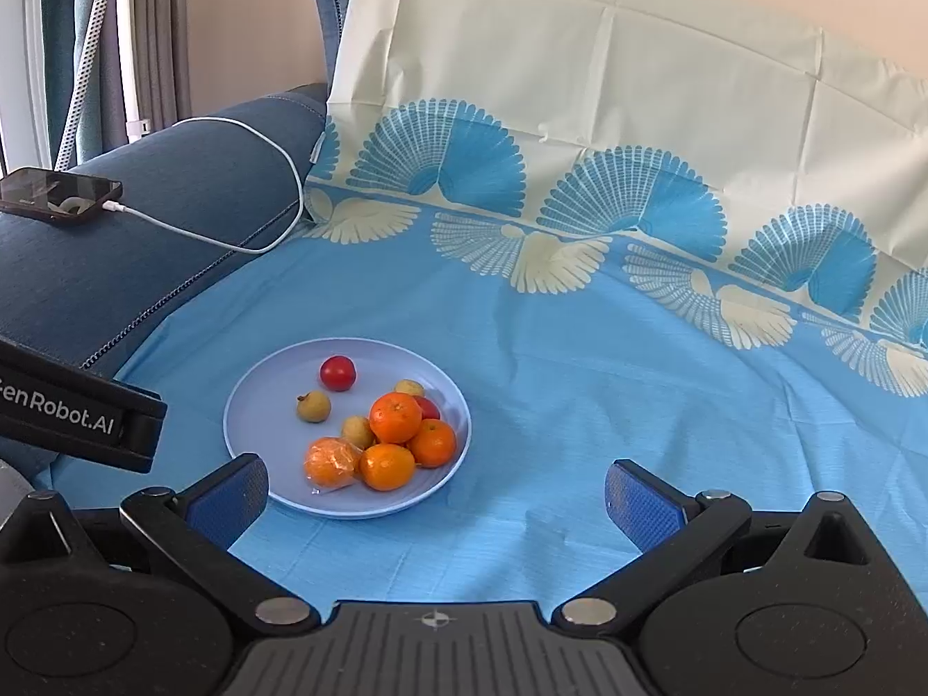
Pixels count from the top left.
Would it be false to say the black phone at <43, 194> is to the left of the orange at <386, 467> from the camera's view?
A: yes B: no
B
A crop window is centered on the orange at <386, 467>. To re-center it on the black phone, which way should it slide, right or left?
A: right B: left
B
